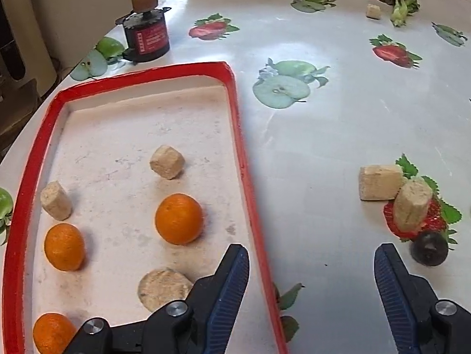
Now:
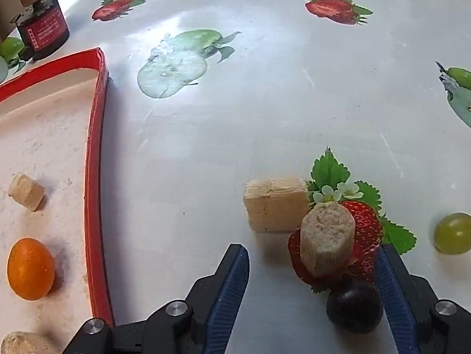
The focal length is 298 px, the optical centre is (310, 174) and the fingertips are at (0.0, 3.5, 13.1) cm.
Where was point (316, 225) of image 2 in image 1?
[410, 191]
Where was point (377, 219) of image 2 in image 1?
[437, 200]
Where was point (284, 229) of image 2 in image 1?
[384, 198]
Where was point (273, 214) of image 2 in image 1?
[381, 186]
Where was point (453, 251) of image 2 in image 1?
out of view
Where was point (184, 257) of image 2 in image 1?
[315, 217]
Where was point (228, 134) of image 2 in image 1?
[335, 138]
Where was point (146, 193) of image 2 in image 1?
[277, 174]
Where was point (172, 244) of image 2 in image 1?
[304, 208]
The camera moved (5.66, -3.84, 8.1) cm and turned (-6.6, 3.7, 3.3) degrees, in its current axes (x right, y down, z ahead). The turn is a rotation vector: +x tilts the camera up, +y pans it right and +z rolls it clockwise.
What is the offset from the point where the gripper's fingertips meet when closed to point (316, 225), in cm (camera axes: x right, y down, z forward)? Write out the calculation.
Match in image 1: (410, 191)
Lens distortion: too large to triangulate
Depth by eye ≈ 13.2 cm
Right of the camera = (x − centre x) × depth / focal length = (316 − 310) × 13.2 / 298 = 0.3 cm
Down from the camera = (y − centre y) × depth / focal length = (225 − 174) × 13.2 / 298 = 2.3 cm
Offset = (right, down, depth) − fingertips = (0.3, 2.3, 13.2) − (0.0, 3.5, 13.1) = (0.3, -1.2, 0.1) cm
Would closing now pinch that exact spot? maybe
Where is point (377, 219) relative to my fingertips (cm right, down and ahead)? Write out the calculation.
Match in image 1: (437, 200)
Lens distortion: small
With the camera's turn undone = (437, 200) rotated by (6.6, -3.7, -3.3) degrees = (415, 159)
Disparity in y = 159 − 219 = -60 px
Pixels from centre = 159 − 174 = -15 px
Depth = (focal length × move down − pixels from centre × move ahead) / disparity = (298 × (-3.84) − (-15) × 8.1) / (-60) = (-1144.32 − (-121.5)) / (-60) = -1022.82 / (-60) = 17.0 cm
Right of the camera ≈ 3.9 cm
Down from the camera ≈ 2.7 cm
Offset = (right, down, depth) − fingertips = (3.9, 2.7, 17.0) − (0.0, 3.5, 13.1) = (3.9, -0.8, 3.9) cm
Would closing now pinch that exact spot? no
